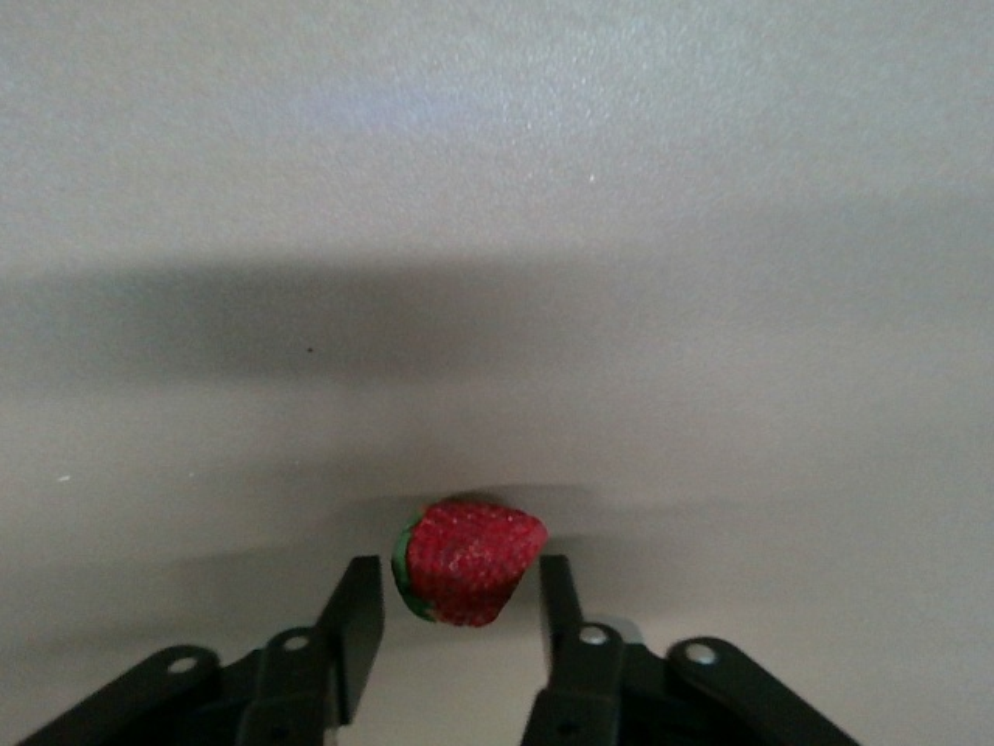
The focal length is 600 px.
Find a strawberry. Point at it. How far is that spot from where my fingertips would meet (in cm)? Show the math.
Where the fingertips would meet: at (461, 594), depth ≈ 16.4 cm
Strawberry: at (463, 555), depth ≈ 13.9 cm
Forward = object depth - fingertip depth = 13.9 - 16.4 = -2.5 cm
Right of the fingertips ≈ 0.2 cm
Down from the fingertips ≈ -1.8 cm
Distance = sqrt(forward^2 + right^2 + down^2) = sqrt((-2.5)^2 + 0.2^2 + (-1.8)^2) = 3.1 cm
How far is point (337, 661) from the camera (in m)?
0.12
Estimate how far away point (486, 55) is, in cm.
13.1
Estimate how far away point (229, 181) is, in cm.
13.6
